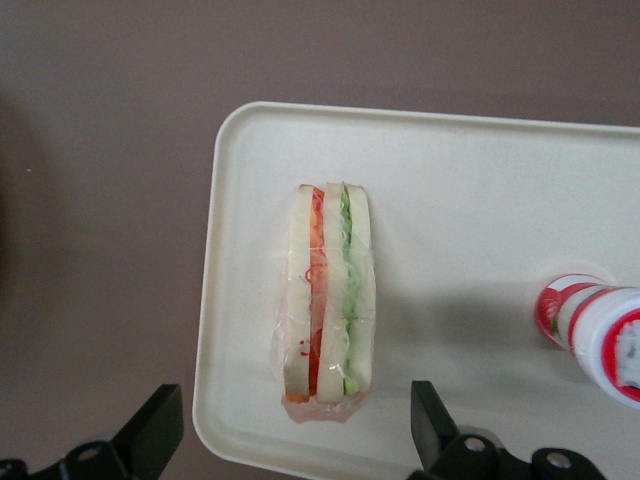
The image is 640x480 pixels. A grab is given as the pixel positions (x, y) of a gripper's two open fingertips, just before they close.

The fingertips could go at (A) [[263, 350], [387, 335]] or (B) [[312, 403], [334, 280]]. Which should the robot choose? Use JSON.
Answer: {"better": "A", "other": "slips"}

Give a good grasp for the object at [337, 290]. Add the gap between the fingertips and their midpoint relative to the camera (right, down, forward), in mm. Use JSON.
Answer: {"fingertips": [[265, 276], [381, 395]], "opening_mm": 84, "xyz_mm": [0, 45, 199]}

